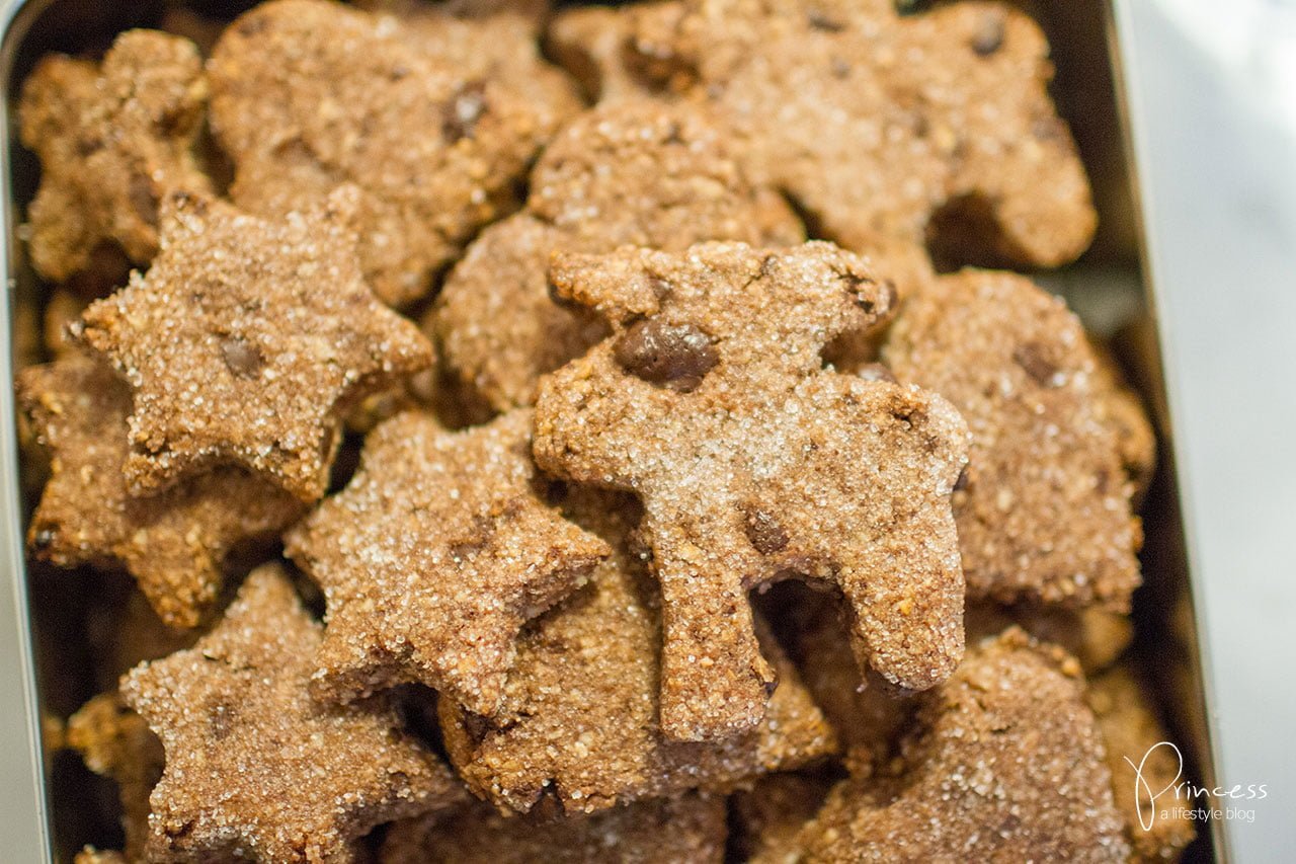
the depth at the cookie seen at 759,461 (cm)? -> About 20.3 centimetres.
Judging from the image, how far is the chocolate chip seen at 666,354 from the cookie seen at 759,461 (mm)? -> About 17 millimetres.
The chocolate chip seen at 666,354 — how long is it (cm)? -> About 1.2 centimetres.
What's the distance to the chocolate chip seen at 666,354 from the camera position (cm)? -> About 20.3 centimetres.
